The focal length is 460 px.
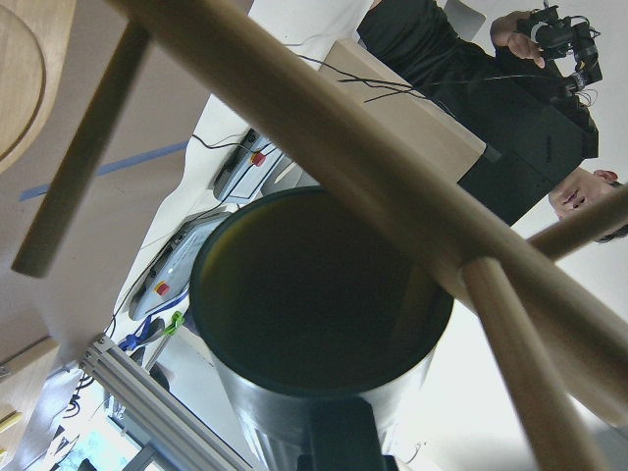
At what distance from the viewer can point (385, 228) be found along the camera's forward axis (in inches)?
4.86

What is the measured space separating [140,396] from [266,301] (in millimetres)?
581

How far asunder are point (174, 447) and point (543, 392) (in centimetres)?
68.5

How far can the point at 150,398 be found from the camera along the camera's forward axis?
2.180 feet

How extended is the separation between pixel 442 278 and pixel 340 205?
5.2 cm

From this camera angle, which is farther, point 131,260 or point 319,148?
point 131,260

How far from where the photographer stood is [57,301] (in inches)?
19.59

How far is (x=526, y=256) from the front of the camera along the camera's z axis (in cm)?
11.5

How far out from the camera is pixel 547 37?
3.082ft

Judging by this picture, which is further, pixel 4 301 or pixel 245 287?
pixel 4 301

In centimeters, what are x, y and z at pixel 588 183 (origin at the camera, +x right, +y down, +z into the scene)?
(80.5, -16.0, 134.0)

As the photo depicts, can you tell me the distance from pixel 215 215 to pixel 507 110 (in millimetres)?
865

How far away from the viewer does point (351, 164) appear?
0.386 feet

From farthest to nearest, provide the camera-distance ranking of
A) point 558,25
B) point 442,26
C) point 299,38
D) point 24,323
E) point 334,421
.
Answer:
1. point 442,26
2. point 558,25
3. point 299,38
4. point 24,323
5. point 334,421

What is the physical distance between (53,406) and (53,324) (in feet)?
1.03

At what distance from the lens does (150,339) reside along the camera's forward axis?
1.37 metres

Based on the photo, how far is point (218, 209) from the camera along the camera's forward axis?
111.5cm

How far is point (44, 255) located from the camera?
12.5 cm

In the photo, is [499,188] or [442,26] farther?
[442,26]

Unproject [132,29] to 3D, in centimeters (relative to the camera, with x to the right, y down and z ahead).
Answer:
(-5.2, -5.9, 13.0)

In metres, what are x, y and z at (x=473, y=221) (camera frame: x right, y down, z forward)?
(0.040, -0.004, 0.115)

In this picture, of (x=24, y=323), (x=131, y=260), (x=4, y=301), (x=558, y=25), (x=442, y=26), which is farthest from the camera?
(x=442, y=26)

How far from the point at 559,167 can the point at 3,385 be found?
0.96 m
